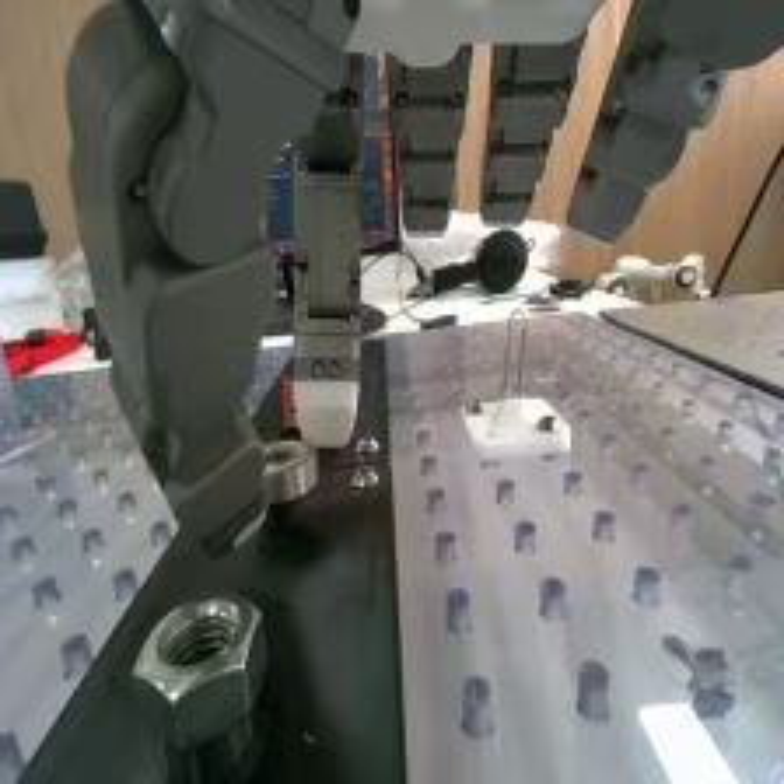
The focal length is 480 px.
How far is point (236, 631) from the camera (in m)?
0.082
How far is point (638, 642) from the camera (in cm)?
10.6
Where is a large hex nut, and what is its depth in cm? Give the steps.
Pixel: (204, 691)
Opposite edges: (174, 610), (243, 715)
Span in pixels = sqrt((243 - 174)**2 + (715 - 610)**2) = 126 px
Real span ~ 2.0 cm
Distance from the camera = focal length * real span / span in pixels = 480 * 2.0 / 126 = 7.6 cm
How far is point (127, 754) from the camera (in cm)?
8.4
